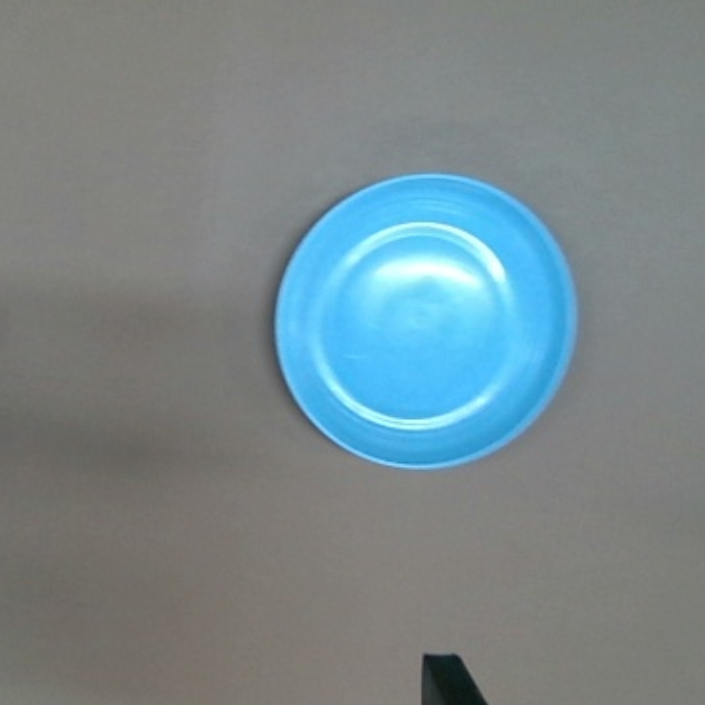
<question>Give the lateral move that would center the gripper on the round mid-blue plate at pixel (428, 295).</question>
<answer>I'd say 5.3 in to the right.</answer>
<question>Along the approach direction, how far must the gripper still advance to reach the round mid-blue plate?</question>
<answer>Around 13.9 in to go.</answer>
